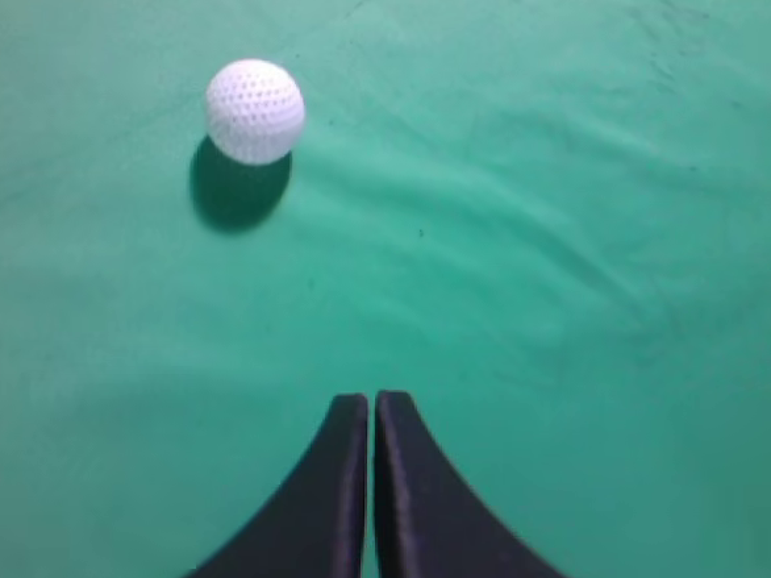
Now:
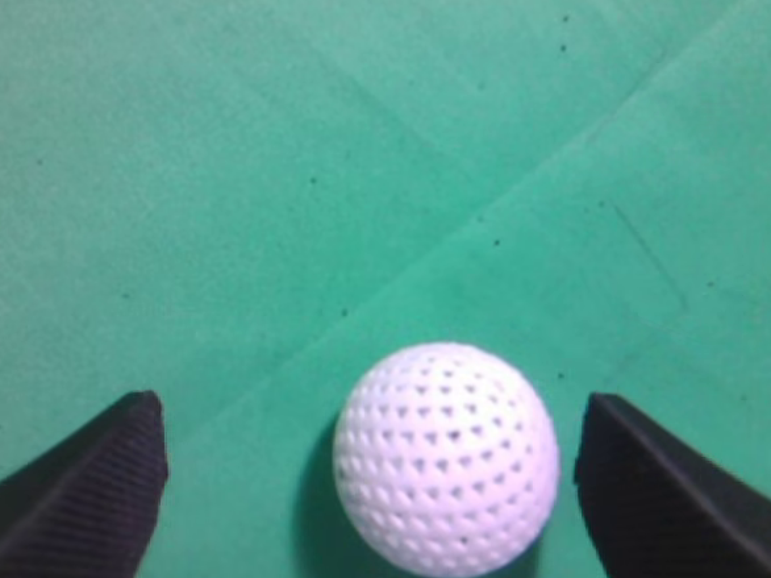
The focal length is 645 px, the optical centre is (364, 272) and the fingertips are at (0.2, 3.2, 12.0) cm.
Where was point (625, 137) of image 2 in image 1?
[367, 19]
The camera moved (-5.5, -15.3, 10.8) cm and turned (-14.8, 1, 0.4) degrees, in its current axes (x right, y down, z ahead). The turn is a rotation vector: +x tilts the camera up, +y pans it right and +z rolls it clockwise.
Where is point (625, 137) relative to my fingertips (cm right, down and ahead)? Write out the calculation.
In image 1: (367, 19)
Lens distortion: small
Without the rotation = (367, 19) rotated by (14.8, -1, -0.4) degrees = (353, -200)
Parallax in y = -200 − 137 = -337 px
Pixels from centre = -200 − 272 = -472 px
Depth = (focal length × move down − pixels from centre × move ahead) ÷ parallax = (645 × (-15.3) − (-472) × 10.8) ÷ (-337) = (-9868.5 − (-5097.6)) ÷ (-337) = -4770.9 ÷ (-337) = 14.2 cm
Right of the camera = (x − centre x) × depth ÷ focal length = (625 − 364) × 14.2 ÷ 645 = 5.7 cm
Down from the camera = (y − centre y) × depth ÷ focal length = (137 − 272) × 14.2 ÷ 645 = -3.0 cm
Offset = (right, down, depth) − fingertips = (5.7, -3.0, 14.2) − (0.2, 3.2, 12.0) = (5.5, -6.2, 2.2) cm
If I closed now, would that point be between the fingertips? no
